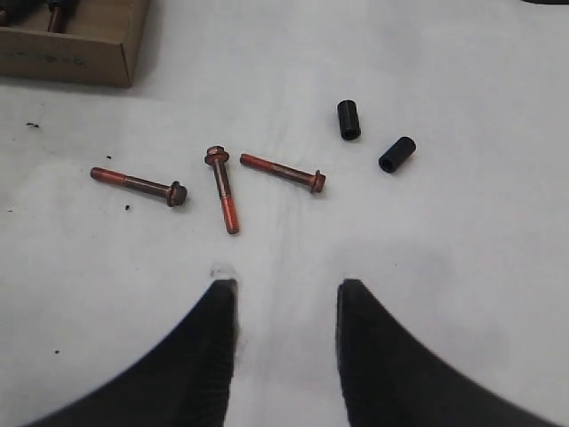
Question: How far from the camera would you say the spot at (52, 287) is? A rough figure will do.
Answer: 29 centimeters

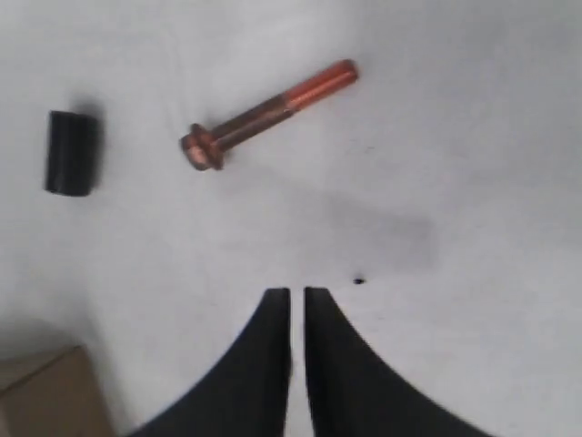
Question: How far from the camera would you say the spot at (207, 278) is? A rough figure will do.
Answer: 20 centimeters

